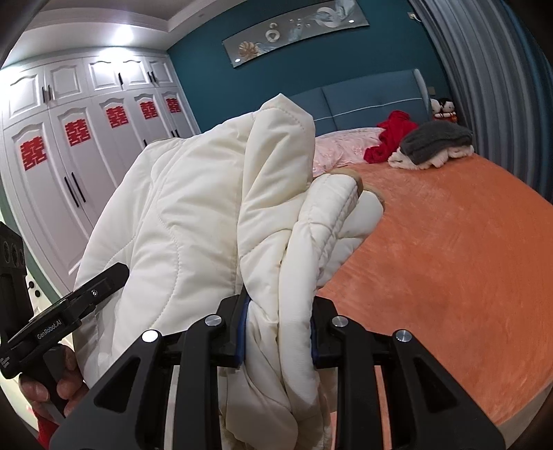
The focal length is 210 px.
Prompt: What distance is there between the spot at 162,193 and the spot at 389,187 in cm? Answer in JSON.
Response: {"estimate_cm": 98.4}

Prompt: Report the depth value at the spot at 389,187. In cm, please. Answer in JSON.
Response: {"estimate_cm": 88.6}

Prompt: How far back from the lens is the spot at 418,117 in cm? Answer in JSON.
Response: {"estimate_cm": 133.8}

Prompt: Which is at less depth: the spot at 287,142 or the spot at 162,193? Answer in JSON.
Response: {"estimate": "spot at 287,142"}

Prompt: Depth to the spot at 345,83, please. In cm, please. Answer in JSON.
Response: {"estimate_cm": 147.2}

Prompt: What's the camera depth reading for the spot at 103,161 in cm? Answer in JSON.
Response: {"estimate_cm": 109.3}

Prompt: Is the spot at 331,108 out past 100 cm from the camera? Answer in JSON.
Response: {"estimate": true}

